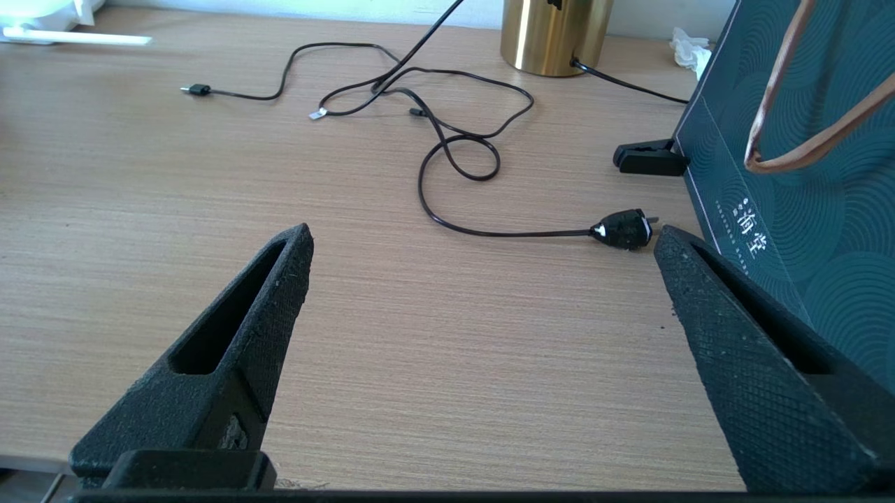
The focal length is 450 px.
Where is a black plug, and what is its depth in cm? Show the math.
Pixel: (623, 231)
Opposite edges: (616, 246), (629, 209)
Size in the image = sqrt((629 - 616)^2 + (246 - 209)^2) = 39 px
Physical size ≈ 3.1 cm
Distance from the camera = focal length * physical size / size in the image = 450 * 3.1 / 39 = 35.8 cm
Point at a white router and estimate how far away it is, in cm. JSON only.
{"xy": [38, 22], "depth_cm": 50.2}
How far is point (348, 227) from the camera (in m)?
0.35
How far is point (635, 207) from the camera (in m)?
0.37
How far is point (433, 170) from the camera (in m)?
0.40
